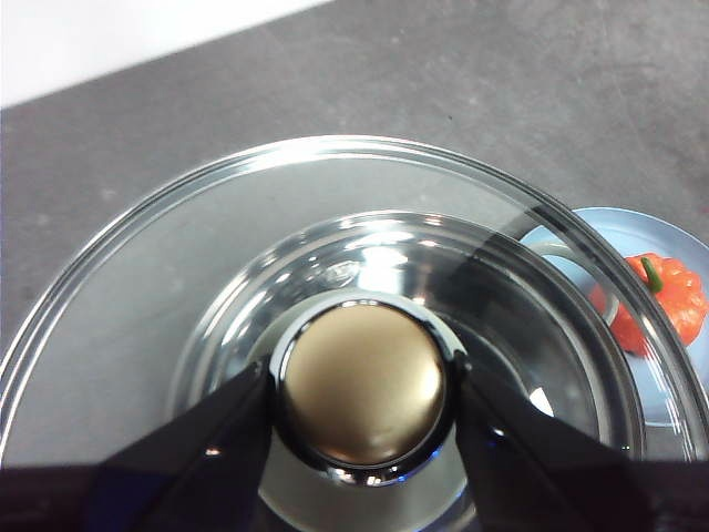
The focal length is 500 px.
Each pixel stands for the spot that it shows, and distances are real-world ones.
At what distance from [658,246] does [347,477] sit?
1.492 ft

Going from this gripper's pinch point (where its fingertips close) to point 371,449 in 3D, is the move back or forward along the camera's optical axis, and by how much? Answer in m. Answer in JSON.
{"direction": "back", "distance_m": 0.027}

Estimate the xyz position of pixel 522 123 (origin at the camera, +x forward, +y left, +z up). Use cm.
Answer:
(56.3, -17.8, 16.0)

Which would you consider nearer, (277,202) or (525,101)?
(277,202)

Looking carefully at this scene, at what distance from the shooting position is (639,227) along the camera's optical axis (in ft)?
1.533

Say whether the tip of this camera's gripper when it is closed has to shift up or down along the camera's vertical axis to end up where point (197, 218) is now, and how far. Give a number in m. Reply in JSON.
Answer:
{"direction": "up", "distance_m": 0.067}

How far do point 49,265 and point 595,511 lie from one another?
20.41 inches

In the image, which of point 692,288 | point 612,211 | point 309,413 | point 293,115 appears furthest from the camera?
point 293,115

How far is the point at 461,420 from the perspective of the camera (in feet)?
0.368

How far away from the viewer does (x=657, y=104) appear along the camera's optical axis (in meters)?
0.576

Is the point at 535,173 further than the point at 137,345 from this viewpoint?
Yes

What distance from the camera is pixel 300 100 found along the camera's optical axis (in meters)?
0.587

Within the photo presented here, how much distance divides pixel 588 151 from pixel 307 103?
0.315 m

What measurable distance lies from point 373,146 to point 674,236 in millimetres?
389

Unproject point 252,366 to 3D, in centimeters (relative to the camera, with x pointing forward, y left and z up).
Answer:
(12.0, 2.6, -2.4)

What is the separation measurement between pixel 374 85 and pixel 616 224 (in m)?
0.311

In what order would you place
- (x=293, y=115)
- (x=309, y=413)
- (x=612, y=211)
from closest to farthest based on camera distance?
(x=309, y=413) → (x=612, y=211) → (x=293, y=115)

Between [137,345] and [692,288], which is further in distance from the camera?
[137,345]

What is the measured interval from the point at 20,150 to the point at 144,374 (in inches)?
13.09

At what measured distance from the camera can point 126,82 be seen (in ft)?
2.007

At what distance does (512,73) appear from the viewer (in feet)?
2.003

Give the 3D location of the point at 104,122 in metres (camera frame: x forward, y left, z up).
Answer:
(0.573, 0.292, 0.163)

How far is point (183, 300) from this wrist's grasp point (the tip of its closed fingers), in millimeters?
328

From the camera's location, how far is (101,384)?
399 mm

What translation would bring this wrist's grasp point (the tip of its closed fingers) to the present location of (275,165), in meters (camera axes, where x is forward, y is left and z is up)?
(0.050, 0.032, 0.064)

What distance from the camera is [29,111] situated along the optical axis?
0.588 metres

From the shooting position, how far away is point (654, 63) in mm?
615
